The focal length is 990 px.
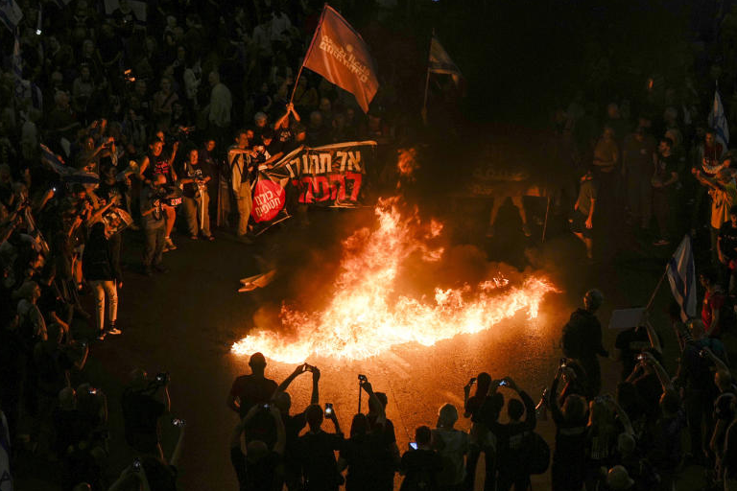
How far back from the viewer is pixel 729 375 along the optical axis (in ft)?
33.8

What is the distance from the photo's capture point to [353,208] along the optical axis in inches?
725

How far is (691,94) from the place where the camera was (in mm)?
19205

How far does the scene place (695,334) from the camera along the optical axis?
35.9 feet

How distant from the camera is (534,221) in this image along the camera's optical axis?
18224 mm

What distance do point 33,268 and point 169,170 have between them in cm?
436

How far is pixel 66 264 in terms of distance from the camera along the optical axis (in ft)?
45.7

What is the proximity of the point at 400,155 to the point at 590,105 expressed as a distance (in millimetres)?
3876

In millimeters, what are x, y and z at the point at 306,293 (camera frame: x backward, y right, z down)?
(-14858, -927, 726)

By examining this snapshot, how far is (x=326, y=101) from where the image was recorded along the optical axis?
18.7 meters

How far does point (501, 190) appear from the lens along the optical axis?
58.5ft

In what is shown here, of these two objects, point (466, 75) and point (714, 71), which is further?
point (466, 75)

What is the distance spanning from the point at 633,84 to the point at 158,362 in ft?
42.2

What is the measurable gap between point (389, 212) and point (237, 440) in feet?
27.5

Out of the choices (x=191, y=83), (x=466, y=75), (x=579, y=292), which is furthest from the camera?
(x=466, y=75)

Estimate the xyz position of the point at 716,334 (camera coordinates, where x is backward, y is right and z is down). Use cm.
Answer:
(-1280, 451, 115)

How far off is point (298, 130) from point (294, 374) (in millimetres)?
8353

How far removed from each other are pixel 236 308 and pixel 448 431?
6.66m

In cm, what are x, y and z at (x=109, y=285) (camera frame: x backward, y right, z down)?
(-1388, -361, 56)

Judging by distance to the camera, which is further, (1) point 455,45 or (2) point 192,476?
(1) point 455,45

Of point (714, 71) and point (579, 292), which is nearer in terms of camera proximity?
point (579, 292)

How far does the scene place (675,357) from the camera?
14247 millimetres

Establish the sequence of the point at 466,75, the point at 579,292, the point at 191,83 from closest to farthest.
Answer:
the point at 579,292 < the point at 191,83 < the point at 466,75
